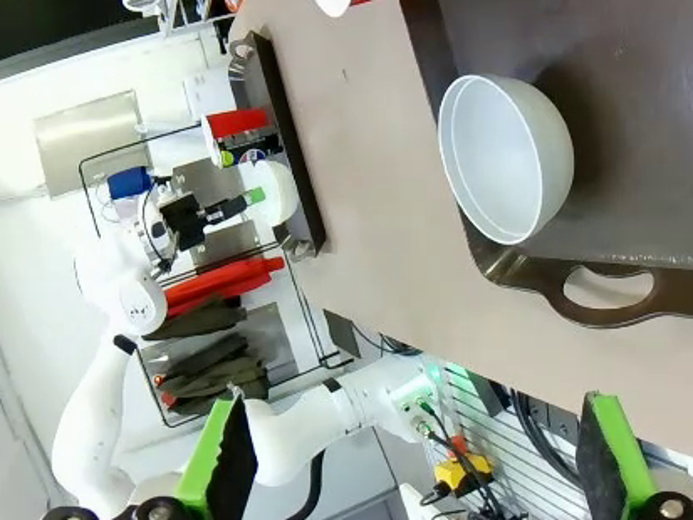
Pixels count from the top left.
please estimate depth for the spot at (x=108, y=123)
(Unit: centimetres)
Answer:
Its depth is about 410.7 centimetres.
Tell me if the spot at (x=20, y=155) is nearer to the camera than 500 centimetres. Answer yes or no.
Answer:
Yes.
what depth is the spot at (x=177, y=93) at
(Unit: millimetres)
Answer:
Close to 4237 millimetres.
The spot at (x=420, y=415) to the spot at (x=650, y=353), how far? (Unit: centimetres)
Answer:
It comes to 78.7 centimetres.
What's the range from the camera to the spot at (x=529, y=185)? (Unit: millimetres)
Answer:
Its depth is about 404 millimetres.
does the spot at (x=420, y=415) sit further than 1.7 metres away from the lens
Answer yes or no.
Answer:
No.
